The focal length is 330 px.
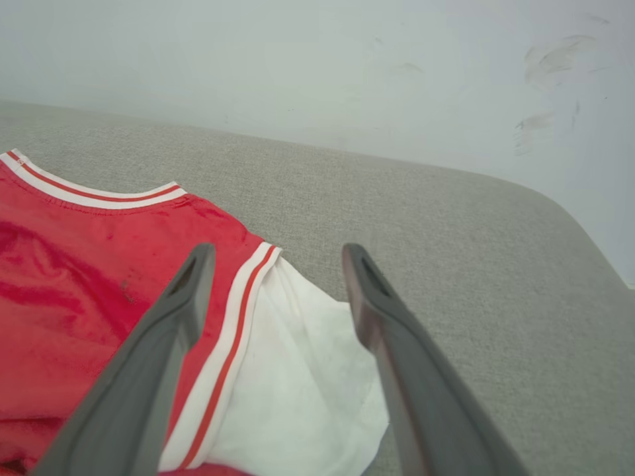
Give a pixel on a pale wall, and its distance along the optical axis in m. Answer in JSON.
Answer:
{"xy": [316, 65], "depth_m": 0.477}

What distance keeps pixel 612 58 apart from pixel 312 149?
1.414 feet

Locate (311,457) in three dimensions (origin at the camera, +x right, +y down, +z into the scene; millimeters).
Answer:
(-3, 107, 157)

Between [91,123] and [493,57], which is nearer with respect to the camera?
[91,123]

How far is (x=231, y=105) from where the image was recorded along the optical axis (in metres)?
0.52

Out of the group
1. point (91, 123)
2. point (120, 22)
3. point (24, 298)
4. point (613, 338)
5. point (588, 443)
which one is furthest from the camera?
point (120, 22)

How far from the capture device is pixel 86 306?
0.538ft

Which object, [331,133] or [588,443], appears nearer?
[588,443]

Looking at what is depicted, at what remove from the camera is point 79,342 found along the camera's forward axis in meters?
0.14

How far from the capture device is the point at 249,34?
17.65 inches

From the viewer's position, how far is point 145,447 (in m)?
0.06

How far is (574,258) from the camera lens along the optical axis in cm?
32.9

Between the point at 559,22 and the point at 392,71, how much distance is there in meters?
0.21

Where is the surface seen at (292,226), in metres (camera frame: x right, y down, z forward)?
(-0.021, -0.010, 0.270)

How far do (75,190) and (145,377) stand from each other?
0.25m

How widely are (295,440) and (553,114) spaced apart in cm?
58.3

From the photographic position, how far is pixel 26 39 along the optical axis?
44.6cm

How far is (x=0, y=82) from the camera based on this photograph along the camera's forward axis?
1.610 ft
